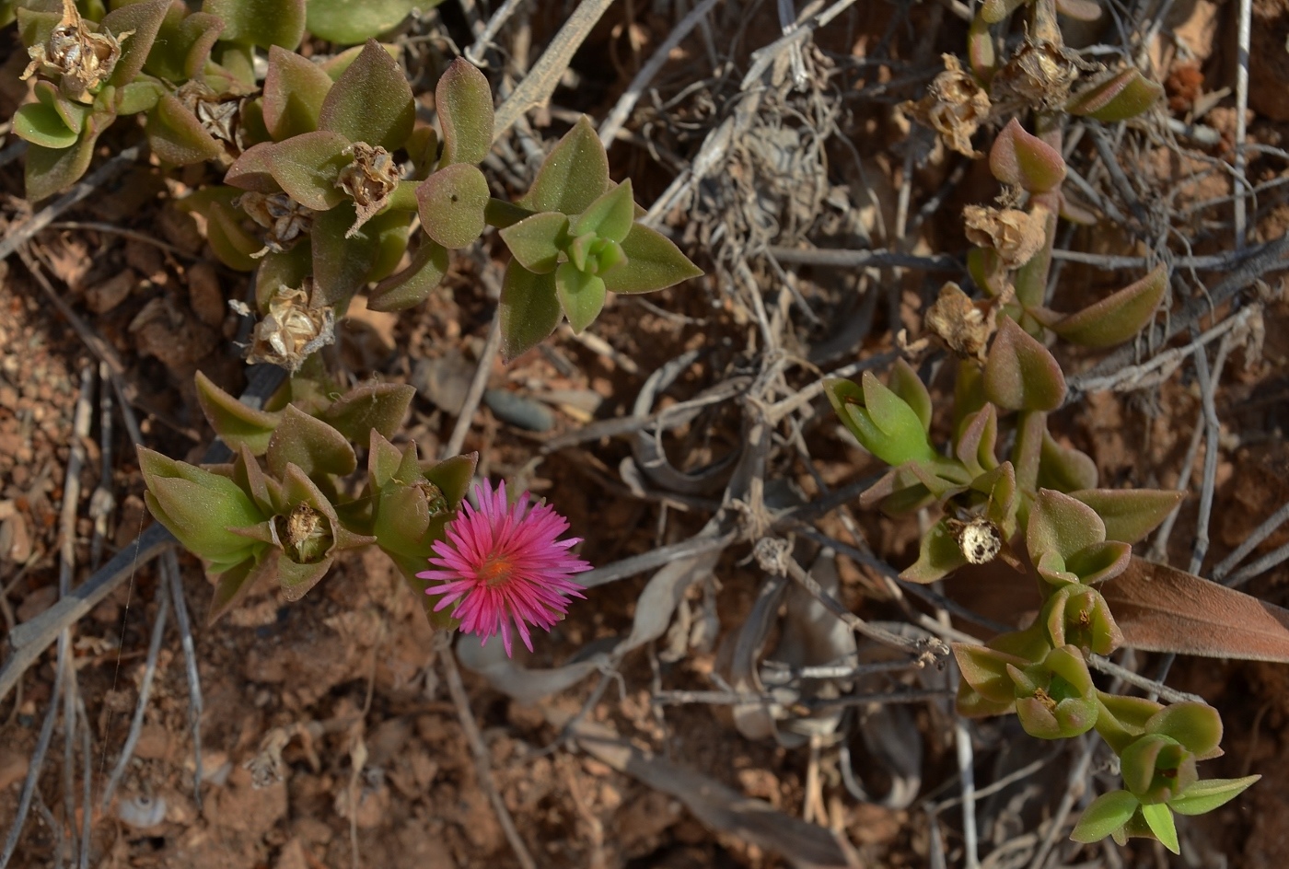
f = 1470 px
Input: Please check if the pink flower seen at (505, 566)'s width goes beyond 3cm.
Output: no
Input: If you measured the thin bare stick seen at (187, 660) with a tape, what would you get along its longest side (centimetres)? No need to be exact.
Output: ~3cm
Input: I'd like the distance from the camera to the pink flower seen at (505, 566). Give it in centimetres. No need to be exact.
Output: ~12cm
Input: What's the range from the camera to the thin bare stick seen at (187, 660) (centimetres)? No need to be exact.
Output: ~15cm
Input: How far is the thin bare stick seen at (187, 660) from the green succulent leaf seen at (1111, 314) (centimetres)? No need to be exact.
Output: ~10cm
